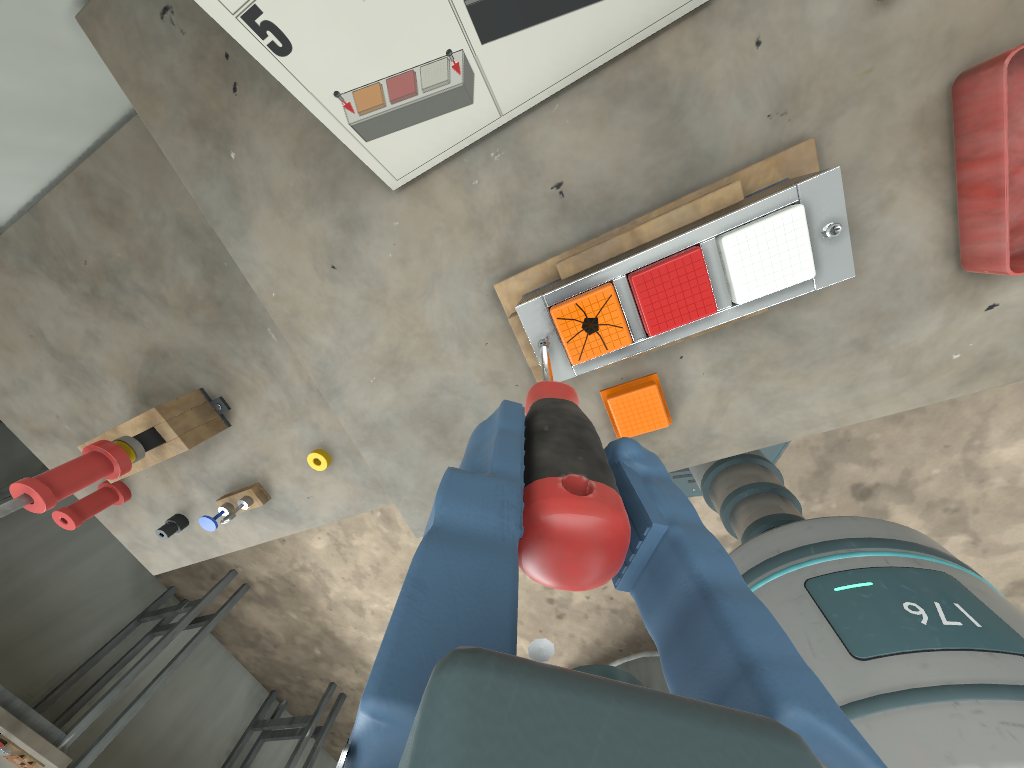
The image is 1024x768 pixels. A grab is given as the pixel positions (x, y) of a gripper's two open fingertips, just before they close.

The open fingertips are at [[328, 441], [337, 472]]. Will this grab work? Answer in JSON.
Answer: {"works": false, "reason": "slips"}

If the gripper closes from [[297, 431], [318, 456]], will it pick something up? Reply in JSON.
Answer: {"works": false, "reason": "finger_hits_object"}

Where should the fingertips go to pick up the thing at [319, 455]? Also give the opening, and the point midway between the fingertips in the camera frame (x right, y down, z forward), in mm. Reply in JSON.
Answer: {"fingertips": [[308, 446], [334, 470]], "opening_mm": 56, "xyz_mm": [-305, 119, 577]}

